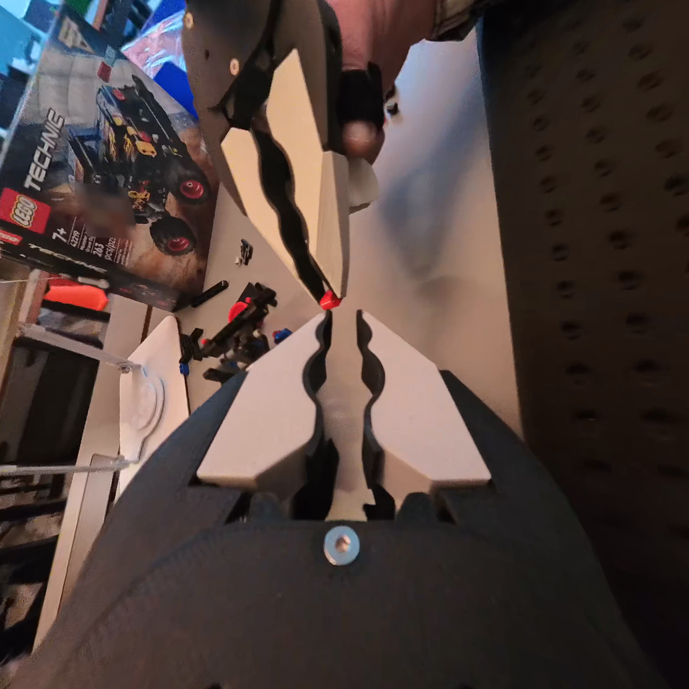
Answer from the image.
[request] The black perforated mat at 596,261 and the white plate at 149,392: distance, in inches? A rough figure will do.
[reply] Approx. 19 inches
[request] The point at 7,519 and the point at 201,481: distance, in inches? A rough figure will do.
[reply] Approx. 83 inches
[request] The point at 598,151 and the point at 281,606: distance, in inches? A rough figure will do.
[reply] Approx. 9 inches
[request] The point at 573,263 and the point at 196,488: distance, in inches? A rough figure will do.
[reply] Approx. 7 inches
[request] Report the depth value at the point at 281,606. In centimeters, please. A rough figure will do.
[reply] Approx. 4 centimeters
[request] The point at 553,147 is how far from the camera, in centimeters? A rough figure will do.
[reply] Approx. 17 centimeters
